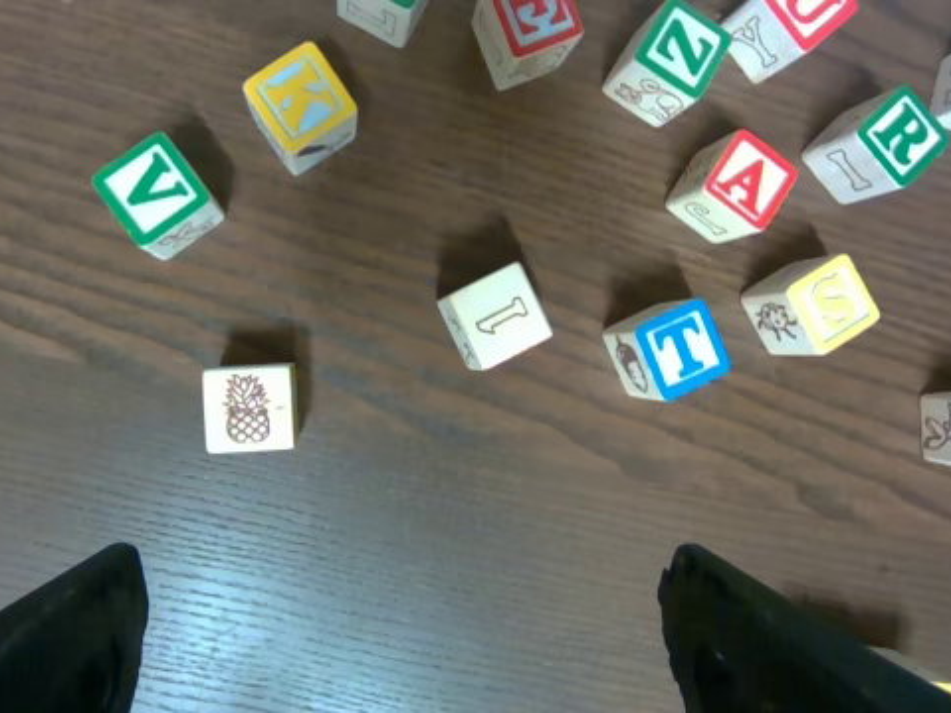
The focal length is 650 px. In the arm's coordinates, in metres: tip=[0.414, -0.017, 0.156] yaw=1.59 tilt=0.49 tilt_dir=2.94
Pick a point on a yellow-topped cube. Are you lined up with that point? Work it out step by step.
Yellow-topped cube: pixel (300, 100)
Going straight down, the gripper lands at: (347, 451)
Gap right in the picture: about -0.020 m
Gap up in the picture: about 0.126 m
Picture right, in the arm's axes = (cos(yaw), sin(yaw)) = (cos(1.59), sin(1.59)) = (-0.019, 1.000)
Picture up, in the arm's axes = (-sin(yaw), cos(yaw)) = (-1.000, -0.019)
Move = gap right * picture right + gap up * picture up = -0.020 * (-0.019, 1.000) + 0.126 * (-1.000, -0.019) = (-0.126, -0.022) m
Target = tip + move = (0.414, -0.017) + (-0.126, -0.022) = (0.288, -0.039) m
Distance to move = sqrt((-0.126)^2 + (-0.022)^2) = 0.128 m
Lined up (within 0.02 m)? 0.128 >= 0.02, so no
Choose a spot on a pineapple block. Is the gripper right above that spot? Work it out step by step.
Pineapple block: pixel (250, 393)
Going straight down, the gripper lands at: (347, 451)
Gap right in the picture: about -0.036 m
Gap up in the picture: about 0.025 m
Picture right, in the arm's axes = (cos(yaw), sin(yaw)) = (cos(1.59), sin(1.59)) = (-0.019, 1.000)
Picture up, in the arm's axes = (-sin(yaw), cos(yaw)) = (-1.000, -0.019)
Move = gap right * picture right + gap up * picture up = -0.036 * (-0.019, 1.000) + 0.025 * (-1.000, -0.019) = (-0.024, -0.036) m
Target = tip + move = (0.414, -0.017) + (-0.024, -0.036) = (0.390, -0.053) m
Distance to move = sqrt((-0.024)^2 + (-0.036)^2) = 0.043 m
Lined up (within 0.02 m)? 0.043 >= 0.02, so no
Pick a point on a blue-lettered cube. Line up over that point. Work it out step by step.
Blue-lettered cube: pixel (664, 345)
Going straight down, the gripper lands at: (347, 451)
Gap right in the picture: about 0.115 m
Gap up in the picture: about 0.043 m
Picture right, in the arm's axes = (cos(yaw), sin(yaw)) = (cos(1.59), sin(1.59)) = (-0.019, 1.000)
Picture up, in the arm's axes = (-sin(yaw), cos(yaw)) = (-1.000, -0.019)
Move = gap right * picture right + gap up * picture up = 0.115 * (-0.019, 1.000) + 0.043 * (-1.000, -0.019) = (-0.045, 0.114) m
Target = tip + move = (0.414, -0.017) + (-0.045, 0.114) = (0.369, 0.097) m
Distance to move = sqrt((-0.045)^2 + 0.114^2) = 0.123 m
Lined up before moving (within 0.02 m)? 0.123 >= 0.02, so no
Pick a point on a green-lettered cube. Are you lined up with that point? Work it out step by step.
Green-lettered cube: pixel (149, 187)
Going straight down, the gripper lands at: (347, 451)
Gap right in the picture: about -0.070 m
Gap up in the picture: about 0.094 m
Picture right, in the arm's axes = (cos(yaw), sin(yaw)) = (cos(1.59), sin(1.59)) = (-0.019, 1.000)
Picture up, in the arm's axes = (-sin(yaw), cos(yaw)) = (-1.000, -0.019)
Move = gap right * picture right + gap up * picture up = -0.070 * (-0.019, 1.000) + 0.094 * (-1.000, -0.019) = (-0.093, -0.072) m
Target = tip + move = (0.414, -0.017) + (-0.093, -0.072) = (0.321, -0.089) m
Distance to move = sqrt((-0.093)^2 + (-0.072)^2) = 0.118 m
Lined up (within 0.02 m)? 0.118 >= 0.02, so no
